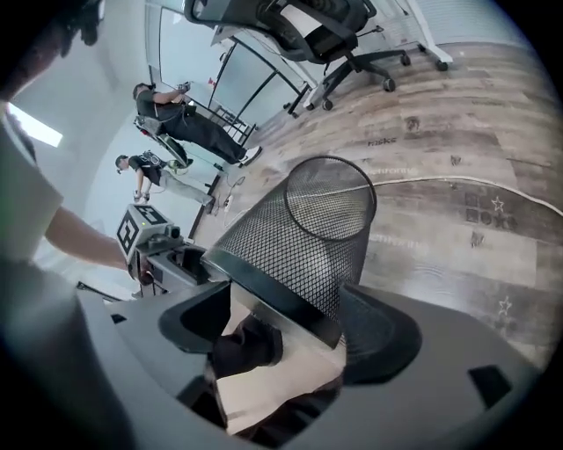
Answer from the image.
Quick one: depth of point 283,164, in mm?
Roughly 793 mm.
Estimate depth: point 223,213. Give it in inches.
Roughly 52.4 in.
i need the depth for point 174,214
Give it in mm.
Roughly 2173 mm.
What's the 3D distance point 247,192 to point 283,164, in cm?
Roughly 40.6 cm.
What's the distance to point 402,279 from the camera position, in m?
Roughly 0.214 m.
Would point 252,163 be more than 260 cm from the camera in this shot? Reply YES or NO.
NO.
